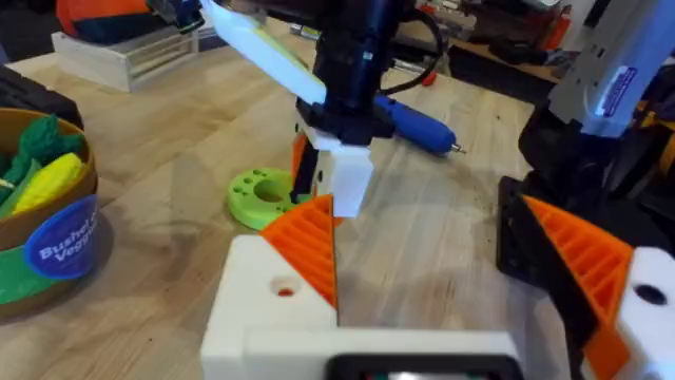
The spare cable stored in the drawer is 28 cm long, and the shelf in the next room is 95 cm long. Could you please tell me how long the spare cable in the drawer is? 28 cm
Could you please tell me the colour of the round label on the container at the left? Blue
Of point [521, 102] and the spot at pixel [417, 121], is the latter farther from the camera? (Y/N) N
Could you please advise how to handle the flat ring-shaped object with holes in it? Please grip it gently by its outer edge and lift it straight up to avoid knocking anything nearby.
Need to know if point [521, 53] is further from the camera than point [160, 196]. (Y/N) Y
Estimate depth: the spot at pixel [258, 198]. ~395 millimeters
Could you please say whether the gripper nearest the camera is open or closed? It is open
